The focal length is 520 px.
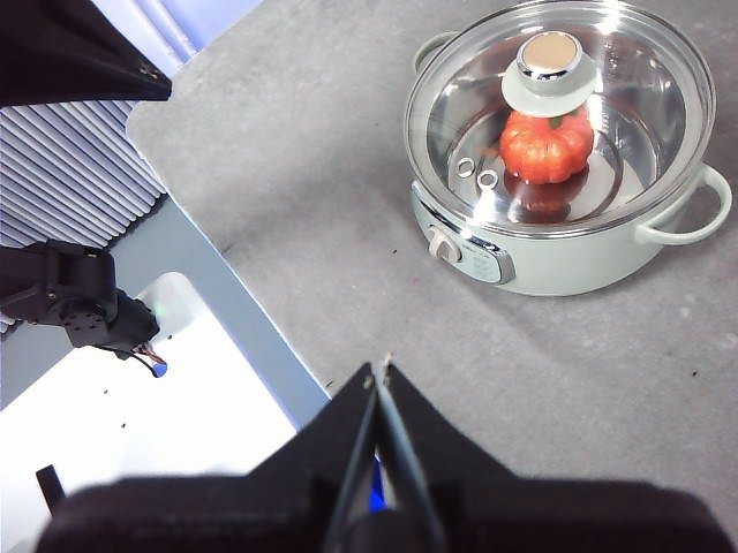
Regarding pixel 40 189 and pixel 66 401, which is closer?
pixel 66 401

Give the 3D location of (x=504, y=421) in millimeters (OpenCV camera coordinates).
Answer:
(114, 132, 469)

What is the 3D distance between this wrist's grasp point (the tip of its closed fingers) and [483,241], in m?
0.302

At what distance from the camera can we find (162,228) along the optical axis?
1670 mm

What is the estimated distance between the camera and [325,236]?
0.602 meters

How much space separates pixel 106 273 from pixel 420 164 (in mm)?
317

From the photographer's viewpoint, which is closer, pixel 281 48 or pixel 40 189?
pixel 281 48

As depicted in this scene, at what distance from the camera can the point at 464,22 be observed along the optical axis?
0.683m

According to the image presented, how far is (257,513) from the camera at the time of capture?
53mm

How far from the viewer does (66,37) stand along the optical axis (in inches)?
9.95

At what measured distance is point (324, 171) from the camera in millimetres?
642

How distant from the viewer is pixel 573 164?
0.457 meters

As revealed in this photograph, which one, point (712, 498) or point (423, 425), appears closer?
point (423, 425)

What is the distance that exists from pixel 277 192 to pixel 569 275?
1.214ft

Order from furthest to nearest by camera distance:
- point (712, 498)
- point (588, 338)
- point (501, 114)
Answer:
point (501, 114) → point (588, 338) → point (712, 498)

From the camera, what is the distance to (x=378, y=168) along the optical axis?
622 millimetres

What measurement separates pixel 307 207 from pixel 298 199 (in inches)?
0.74

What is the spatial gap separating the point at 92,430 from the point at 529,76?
22.10 inches

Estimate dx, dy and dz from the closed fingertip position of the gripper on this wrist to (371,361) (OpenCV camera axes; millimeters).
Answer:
(-6, 62, 391)

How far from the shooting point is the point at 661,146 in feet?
1.464

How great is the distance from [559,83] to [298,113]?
15.62 inches

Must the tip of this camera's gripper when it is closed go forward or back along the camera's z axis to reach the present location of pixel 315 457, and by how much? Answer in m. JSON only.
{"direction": "back", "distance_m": 0.050}

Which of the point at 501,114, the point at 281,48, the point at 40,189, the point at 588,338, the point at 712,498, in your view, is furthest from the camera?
the point at 40,189

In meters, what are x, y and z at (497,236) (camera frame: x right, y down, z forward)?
(0.093, -0.030, 0.404)

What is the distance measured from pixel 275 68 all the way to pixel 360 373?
0.713 m

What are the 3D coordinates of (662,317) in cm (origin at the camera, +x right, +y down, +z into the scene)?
(25.5, 3.8, 47.0)

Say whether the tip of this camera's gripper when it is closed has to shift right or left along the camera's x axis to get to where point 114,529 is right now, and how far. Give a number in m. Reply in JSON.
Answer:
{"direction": "left", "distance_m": 0.026}
